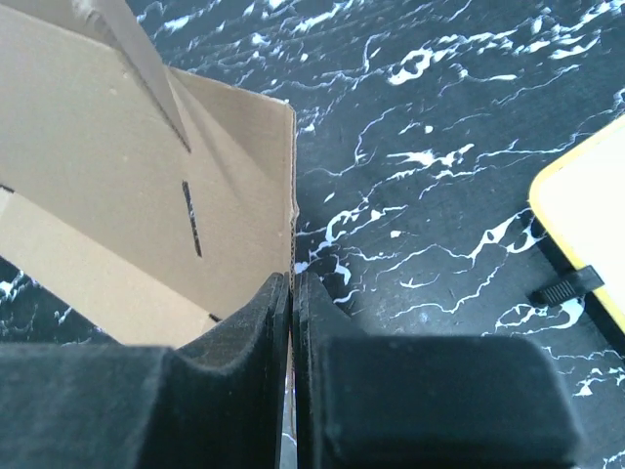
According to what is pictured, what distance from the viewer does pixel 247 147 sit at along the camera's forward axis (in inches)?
6.12

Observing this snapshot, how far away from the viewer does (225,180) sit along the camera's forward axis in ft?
0.576

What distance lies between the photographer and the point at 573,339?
0.241 metres

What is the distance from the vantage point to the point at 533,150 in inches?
11.06

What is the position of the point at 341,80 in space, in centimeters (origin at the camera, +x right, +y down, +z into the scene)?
(2.5, -13.8, 33.5)

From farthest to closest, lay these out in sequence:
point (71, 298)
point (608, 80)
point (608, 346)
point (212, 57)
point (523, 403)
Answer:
point (212, 57) → point (71, 298) → point (608, 80) → point (608, 346) → point (523, 403)

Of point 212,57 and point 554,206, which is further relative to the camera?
point 212,57

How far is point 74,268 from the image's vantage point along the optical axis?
32.4 cm

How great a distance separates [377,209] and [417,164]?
1.87 inches

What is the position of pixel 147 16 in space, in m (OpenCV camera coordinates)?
(-0.180, -0.241, 0.413)

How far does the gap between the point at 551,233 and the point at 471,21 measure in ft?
0.661

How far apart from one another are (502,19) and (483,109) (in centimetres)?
8.9

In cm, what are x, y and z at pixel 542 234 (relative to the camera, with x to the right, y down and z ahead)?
(15.8, -0.2, 26.3)

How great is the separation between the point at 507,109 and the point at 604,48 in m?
0.088

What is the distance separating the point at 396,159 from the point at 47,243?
0.310 m

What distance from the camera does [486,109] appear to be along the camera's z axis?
298 millimetres

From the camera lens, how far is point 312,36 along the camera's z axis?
0.356 m

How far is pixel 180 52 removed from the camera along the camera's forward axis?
0.387m

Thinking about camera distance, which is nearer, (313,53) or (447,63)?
(447,63)

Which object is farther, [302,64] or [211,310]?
[302,64]

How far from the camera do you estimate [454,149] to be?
29.4cm

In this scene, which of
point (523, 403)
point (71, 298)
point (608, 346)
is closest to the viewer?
point (523, 403)
